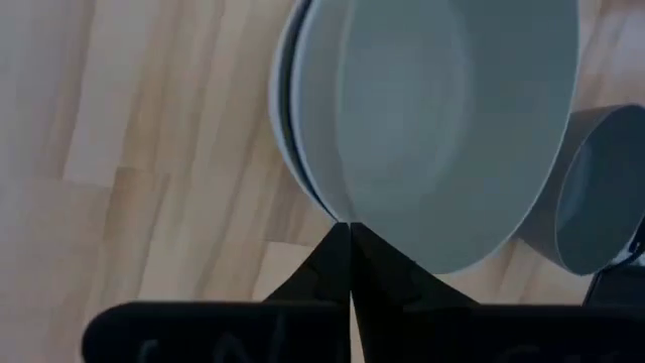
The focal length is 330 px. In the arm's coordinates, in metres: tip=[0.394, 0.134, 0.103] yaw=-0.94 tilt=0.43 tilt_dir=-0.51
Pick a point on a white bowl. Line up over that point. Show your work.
White bowl: at (433, 81)
Where the gripper would land: (272, 186)
Gap right in the image: about 0.096 m
Gap up in the image: about 0.066 m
Image right, in the arm's axes = (cos(yaw), sin(yaw)) = (cos(-0.94), sin(-0.94)) = (0.590, -0.808)
Image up, in the arm's axes = (-sin(yaw), cos(yaw)) = (0.808, 0.590)
Move = gap right * image right + gap up * image up = 0.096 * (0.590, -0.808) + 0.066 * (0.808, 0.590) = (0.110, -0.039) m
New position = tip + move = (0.394, 0.134) + (0.110, -0.039) = (0.504, 0.095) m
Length of the move = sqrt(0.110^2 + (-0.039)^2) = 0.117 m
Lined up to begin with (within 0.02 m)? 0.117 >= 0.02, so no
